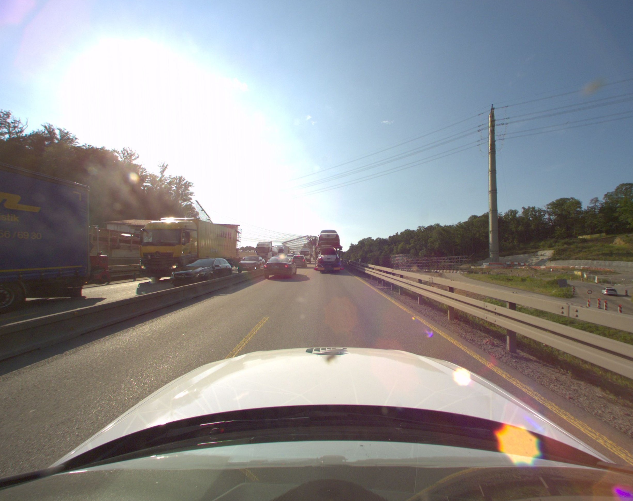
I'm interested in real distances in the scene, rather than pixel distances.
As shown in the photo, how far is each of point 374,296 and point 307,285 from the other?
14.6ft

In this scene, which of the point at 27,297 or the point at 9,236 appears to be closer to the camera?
the point at 9,236

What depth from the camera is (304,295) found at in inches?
379

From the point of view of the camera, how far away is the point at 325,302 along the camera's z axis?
8081mm

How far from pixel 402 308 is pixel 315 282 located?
24.5 ft

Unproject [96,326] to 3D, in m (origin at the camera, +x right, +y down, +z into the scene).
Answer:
(-4.57, 1.57, 5.35)

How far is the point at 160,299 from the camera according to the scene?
7485 millimetres

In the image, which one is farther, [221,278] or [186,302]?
[221,278]

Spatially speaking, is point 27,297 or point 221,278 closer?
point 27,297

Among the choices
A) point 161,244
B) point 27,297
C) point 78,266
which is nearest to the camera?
point 27,297

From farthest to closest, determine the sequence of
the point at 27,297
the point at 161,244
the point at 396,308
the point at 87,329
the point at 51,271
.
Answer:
the point at 161,244, the point at 51,271, the point at 27,297, the point at 396,308, the point at 87,329

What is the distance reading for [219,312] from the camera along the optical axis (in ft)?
22.4

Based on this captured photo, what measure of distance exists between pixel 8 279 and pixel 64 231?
2.05 meters

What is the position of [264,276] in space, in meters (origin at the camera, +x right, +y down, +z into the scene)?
(-3.41, 1.72, 16.87)

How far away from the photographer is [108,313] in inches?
225

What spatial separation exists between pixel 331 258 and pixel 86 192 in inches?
599

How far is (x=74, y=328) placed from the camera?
4.87m

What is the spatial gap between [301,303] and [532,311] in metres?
42.3

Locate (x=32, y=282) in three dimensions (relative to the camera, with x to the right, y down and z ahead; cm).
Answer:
(-901, 99, 822)

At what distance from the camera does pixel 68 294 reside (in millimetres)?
9383

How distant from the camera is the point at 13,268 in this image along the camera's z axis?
717cm

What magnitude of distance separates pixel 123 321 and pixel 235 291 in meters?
4.97

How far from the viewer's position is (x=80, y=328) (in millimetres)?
5047
